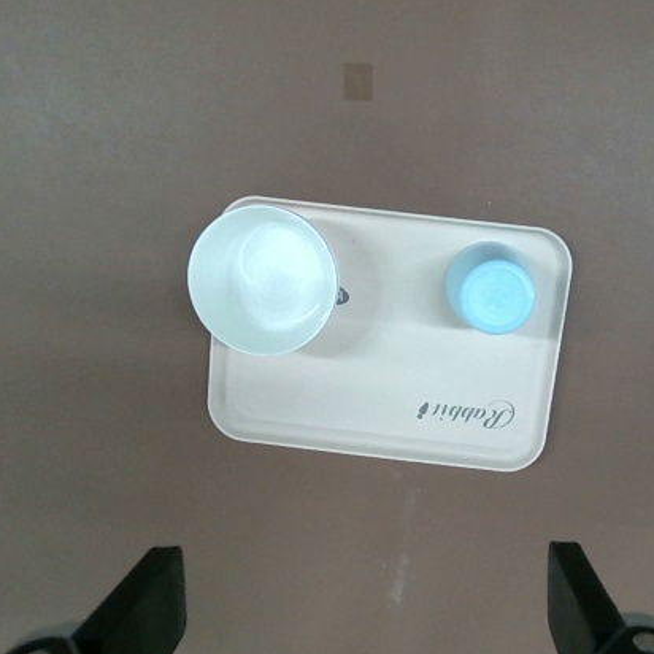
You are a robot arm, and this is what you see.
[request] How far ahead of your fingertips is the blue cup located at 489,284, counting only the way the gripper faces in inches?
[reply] 11.6 inches
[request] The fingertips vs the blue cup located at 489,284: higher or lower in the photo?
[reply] lower
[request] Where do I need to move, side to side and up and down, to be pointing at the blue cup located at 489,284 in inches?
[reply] 2.7 inches right, 2.5 inches up
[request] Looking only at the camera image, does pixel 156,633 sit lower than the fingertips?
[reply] yes
